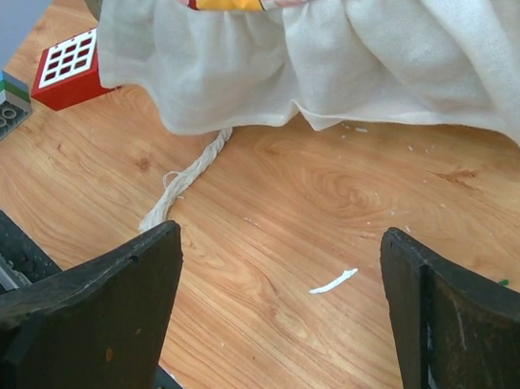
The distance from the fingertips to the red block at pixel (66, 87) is 37.3 cm.
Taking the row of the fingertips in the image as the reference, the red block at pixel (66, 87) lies above it.
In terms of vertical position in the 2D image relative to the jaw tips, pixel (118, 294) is further down.
